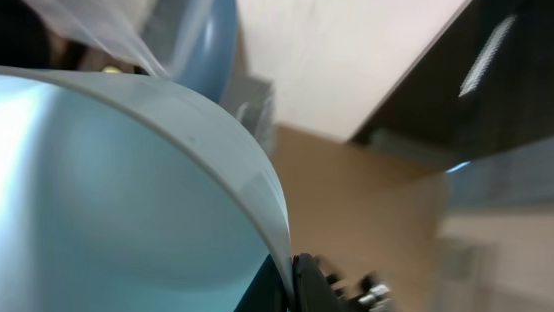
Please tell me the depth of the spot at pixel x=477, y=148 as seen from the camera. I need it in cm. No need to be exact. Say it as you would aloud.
one hundred sixty-two centimetres
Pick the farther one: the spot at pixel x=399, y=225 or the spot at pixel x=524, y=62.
the spot at pixel x=524, y=62
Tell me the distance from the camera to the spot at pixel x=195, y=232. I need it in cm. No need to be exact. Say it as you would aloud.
thirteen centimetres
